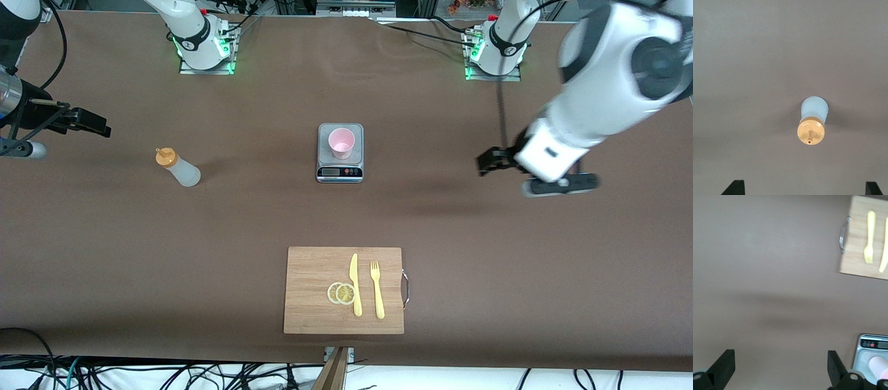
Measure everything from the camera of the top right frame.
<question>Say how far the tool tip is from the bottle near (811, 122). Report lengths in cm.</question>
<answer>23.2</answer>
